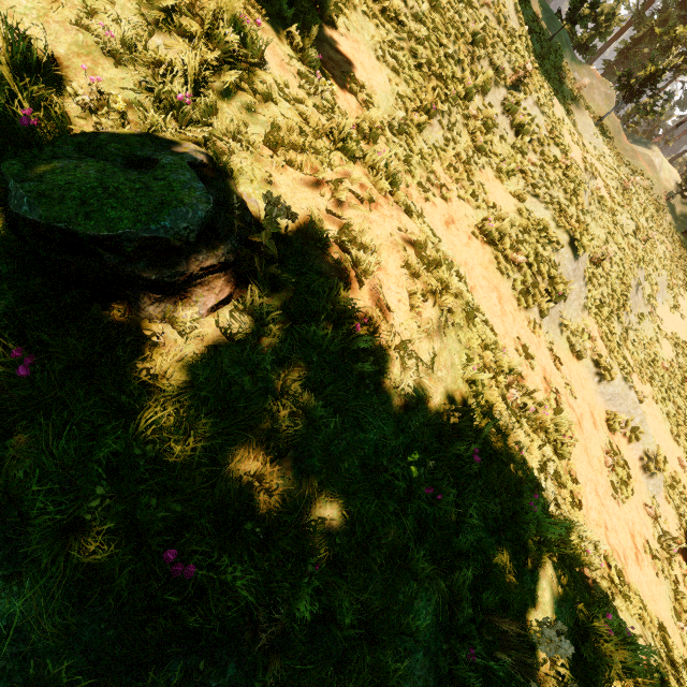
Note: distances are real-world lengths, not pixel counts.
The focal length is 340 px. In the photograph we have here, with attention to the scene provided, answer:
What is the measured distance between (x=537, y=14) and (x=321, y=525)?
2911 cm

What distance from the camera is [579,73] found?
28688 mm

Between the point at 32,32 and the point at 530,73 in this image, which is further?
the point at 530,73

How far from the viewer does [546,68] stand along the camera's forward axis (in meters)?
19.5

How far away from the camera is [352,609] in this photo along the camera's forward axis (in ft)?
7.28

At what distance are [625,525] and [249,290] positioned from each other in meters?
10.2

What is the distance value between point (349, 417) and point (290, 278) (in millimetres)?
1201

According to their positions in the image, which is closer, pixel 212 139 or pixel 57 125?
pixel 57 125

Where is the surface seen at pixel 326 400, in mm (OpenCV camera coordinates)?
(-123, 426, 2547)

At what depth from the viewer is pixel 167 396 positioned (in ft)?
7.07

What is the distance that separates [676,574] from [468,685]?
11.2 meters

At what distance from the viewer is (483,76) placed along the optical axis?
34.0 ft

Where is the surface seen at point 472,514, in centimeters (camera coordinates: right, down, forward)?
(113, 150, 300)

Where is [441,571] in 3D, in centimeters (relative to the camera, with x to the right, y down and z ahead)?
(77, 178, 268)

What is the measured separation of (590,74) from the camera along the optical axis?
29391 millimetres

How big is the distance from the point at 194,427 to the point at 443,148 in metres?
9.09

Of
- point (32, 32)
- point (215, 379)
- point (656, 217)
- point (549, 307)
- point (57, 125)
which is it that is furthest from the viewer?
point (656, 217)

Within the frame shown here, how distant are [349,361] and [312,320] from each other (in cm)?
44

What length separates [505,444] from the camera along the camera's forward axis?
3703 mm

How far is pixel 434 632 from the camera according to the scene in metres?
2.53

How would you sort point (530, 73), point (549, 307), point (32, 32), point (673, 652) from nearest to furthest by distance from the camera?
point (32, 32) → point (673, 652) → point (549, 307) → point (530, 73)

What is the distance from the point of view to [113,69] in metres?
2.96
